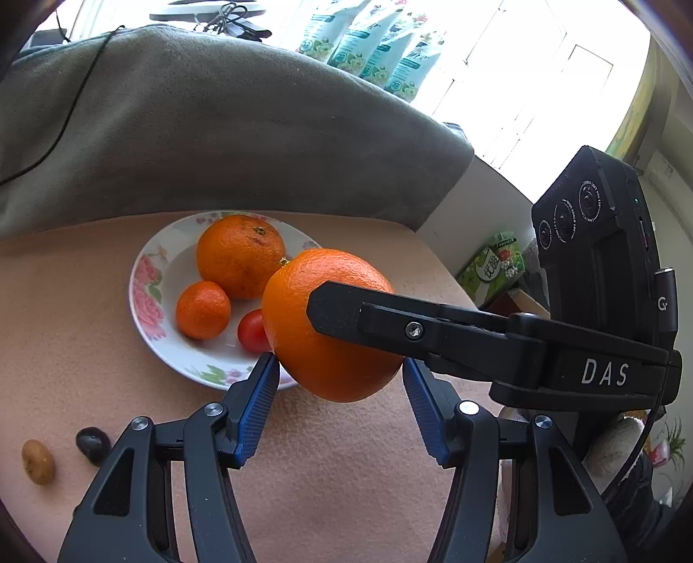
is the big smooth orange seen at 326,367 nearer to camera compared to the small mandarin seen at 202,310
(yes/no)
yes

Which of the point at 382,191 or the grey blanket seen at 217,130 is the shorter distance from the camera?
the grey blanket seen at 217,130

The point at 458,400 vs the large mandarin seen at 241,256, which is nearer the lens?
the point at 458,400

